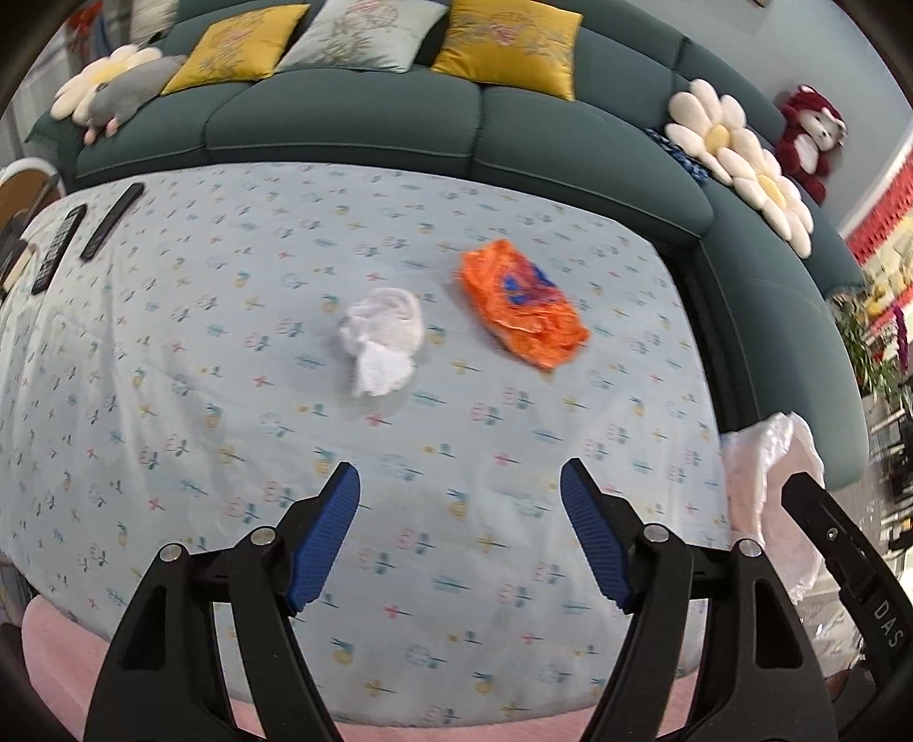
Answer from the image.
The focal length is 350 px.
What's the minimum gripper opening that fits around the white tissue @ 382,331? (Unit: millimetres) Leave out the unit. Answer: 62
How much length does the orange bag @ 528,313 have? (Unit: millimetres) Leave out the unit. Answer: 133
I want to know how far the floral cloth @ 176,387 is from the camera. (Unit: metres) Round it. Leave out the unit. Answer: 0.22
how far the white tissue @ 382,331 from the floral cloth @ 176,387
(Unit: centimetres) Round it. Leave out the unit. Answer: 18
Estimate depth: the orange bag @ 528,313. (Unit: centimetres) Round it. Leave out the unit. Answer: 29
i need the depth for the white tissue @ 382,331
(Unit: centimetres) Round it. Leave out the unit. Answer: 26
